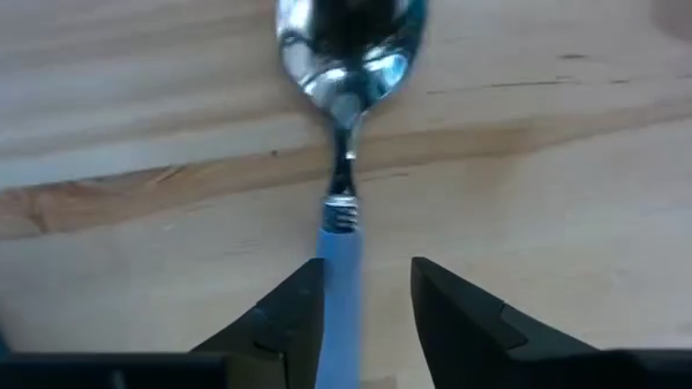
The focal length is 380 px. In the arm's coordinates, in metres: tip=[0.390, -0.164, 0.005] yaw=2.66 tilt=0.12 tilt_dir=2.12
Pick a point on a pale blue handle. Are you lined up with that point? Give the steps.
Pale blue handle: pixel (338, 246)
Spot straight below the gripper: (366, 259)
Offset right in the picture ≈ -0.009 m
Offset up in the picture ≈ 0.007 m
Picture right, in the arm's axes = (cos(yaw), sin(yaw)) = (cos(2.66), sin(2.66)) = (-0.886, 0.463)
Picture up, in the arm's axes = (-sin(yaw), cos(yaw)) = (-0.463, -0.886)
Move = offset right × picture right + offset up × picture up = -0.009 × (-0.886, 0.463) + 0.007 × (-0.463, -0.886) = (0.005, -0.010) m
Target = tip + move = (0.390, -0.164) + (0.005, -0.010) = (0.395, -0.174) m
Distance to move = √(0.005² + (-0.010)²) = 0.011 m
Lined up (within 0.02 m)? 0.011 < 0.02, so yes
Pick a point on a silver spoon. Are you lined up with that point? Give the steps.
Silver spoon: pixel (348, 39)
Spot straight below the gripper: (366, 259)
Offset right in the picture ≈ -0.006 m
Offset up in the picture ≈ 0.063 m
Picture right, in the arm's axes = (cos(yaw), sin(yaw)) = (cos(2.66), sin(2.66)) = (-0.886, 0.463)
Picture up, in the arm's axes = (-sin(yaw), cos(yaw)) = (-0.463, -0.886)
Move = offset right × picture right + offset up × picture up = -0.006 × (-0.886, 0.463) + 0.063 × (-0.463, -0.886) = (-0.024, -0.059) m
Target = tip + move = (0.390, -0.164) + (-0.024, -0.059) = (0.366, -0.223) m
Distance to move = √((-0.024)² + (-0.059)²) = 0.064 m
Lined up (within 0.02 m)? 0.064 ≥ 0.02, so no
